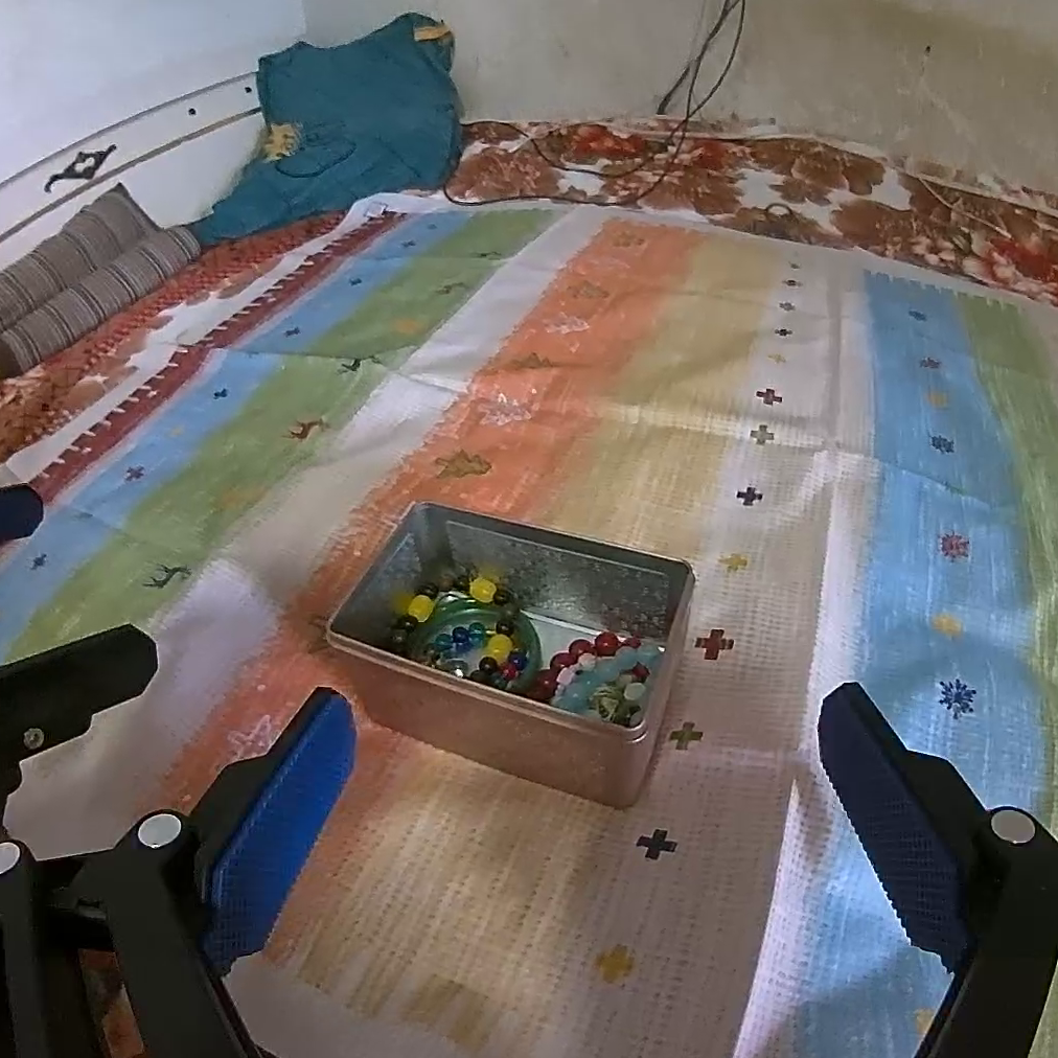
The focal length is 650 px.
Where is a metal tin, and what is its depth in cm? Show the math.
Position in the image: (573, 583)
Edge pixels: (472, 759), (536, 527)
Span in the image = sqrt((536 - 472)**2 + (759 - 527)**2) = 241 px
Physical span ~ 11.1 cm
Depth = focal length * physical span / span in the image = 650 * 11.1 / 241 = 29.9 cm
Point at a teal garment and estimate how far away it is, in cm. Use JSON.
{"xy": [369, 107], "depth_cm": 89.8}
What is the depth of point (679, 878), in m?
0.230
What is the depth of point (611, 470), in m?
0.420
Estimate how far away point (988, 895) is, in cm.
6.0
